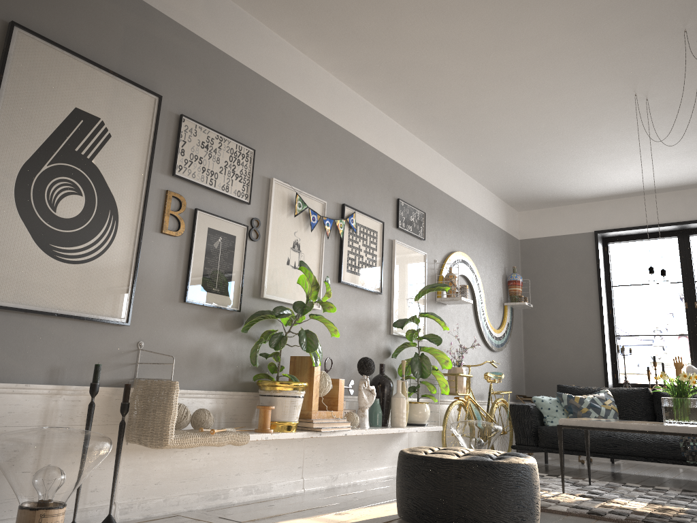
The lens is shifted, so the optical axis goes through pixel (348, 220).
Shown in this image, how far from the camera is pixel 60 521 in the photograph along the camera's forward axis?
7.39 feet

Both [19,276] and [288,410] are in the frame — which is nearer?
[19,276]

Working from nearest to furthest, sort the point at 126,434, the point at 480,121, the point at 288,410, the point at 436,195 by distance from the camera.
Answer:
1. the point at 126,434
2. the point at 288,410
3. the point at 480,121
4. the point at 436,195

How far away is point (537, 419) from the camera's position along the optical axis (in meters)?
5.65

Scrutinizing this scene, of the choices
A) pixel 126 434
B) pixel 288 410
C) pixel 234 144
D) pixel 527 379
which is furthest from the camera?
pixel 527 379

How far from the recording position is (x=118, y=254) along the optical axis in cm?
294

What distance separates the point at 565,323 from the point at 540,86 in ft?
11.7

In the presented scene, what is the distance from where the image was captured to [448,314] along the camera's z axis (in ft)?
19.3

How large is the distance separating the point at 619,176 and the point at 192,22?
4906mm

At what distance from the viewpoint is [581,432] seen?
17.5ft

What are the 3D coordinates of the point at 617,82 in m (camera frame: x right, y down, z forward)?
(2.07, -1.06, 4.63)

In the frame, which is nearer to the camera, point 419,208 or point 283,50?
point 283,50

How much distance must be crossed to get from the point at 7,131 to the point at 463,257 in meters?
4.58

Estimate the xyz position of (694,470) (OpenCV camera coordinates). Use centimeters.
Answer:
(359, 259, 625)

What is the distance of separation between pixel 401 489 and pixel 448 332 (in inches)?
104

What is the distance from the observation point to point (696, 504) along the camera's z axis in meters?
3.96

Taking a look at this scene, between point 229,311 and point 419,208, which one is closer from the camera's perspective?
point 229,311

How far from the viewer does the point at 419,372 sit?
470 cm

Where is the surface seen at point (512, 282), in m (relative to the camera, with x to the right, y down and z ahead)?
(1.95, 0.73, 7.15)

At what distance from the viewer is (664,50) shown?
4180mm

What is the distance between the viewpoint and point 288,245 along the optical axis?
4.00 metres

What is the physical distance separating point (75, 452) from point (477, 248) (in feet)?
16.8

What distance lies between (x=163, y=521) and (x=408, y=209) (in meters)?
3.32
